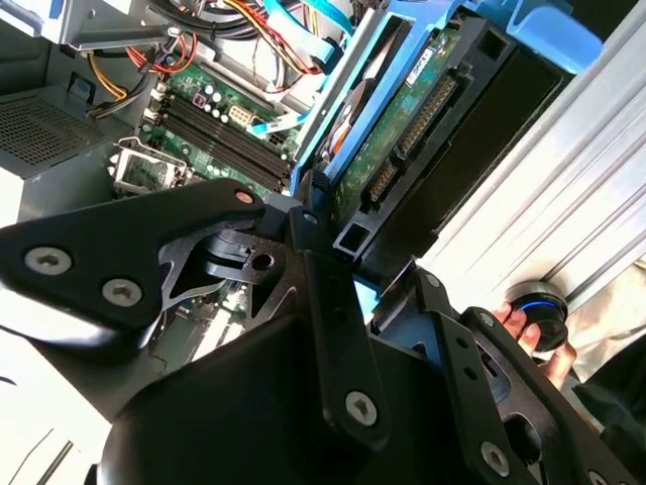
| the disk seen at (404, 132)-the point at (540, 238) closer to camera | the disk seen at (404, 132) |
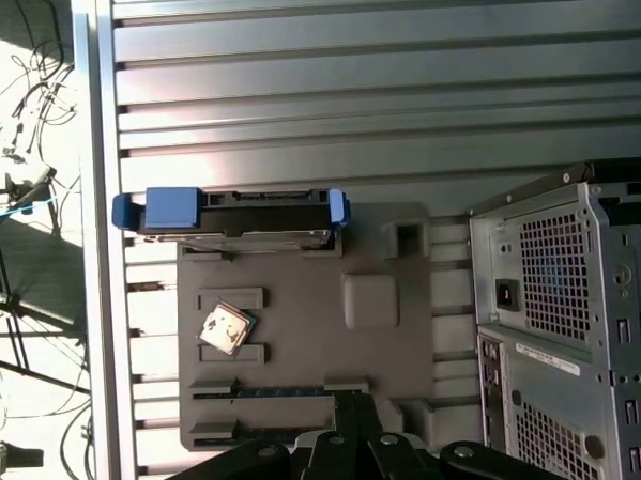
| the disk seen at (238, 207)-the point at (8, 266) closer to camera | the disk seen at (238, 207) |
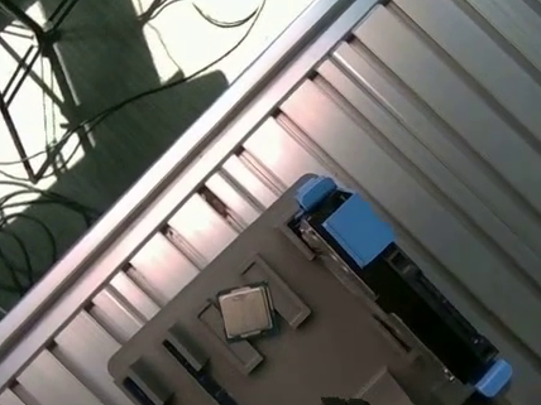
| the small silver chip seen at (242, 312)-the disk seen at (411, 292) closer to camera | the disk |
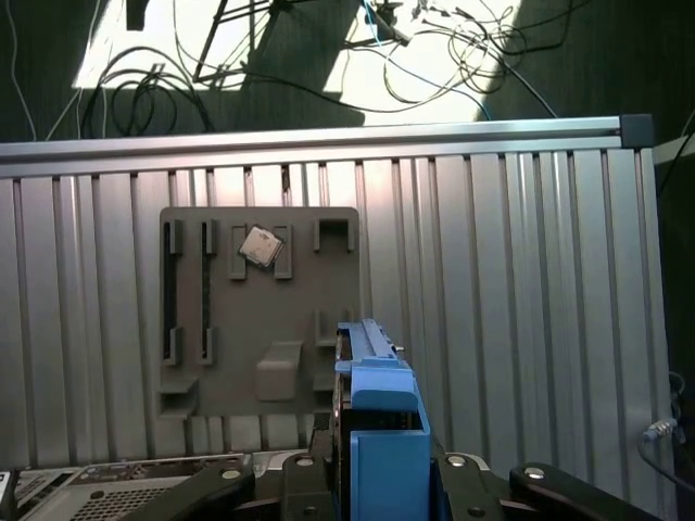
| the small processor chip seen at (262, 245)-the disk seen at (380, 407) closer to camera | the disk |
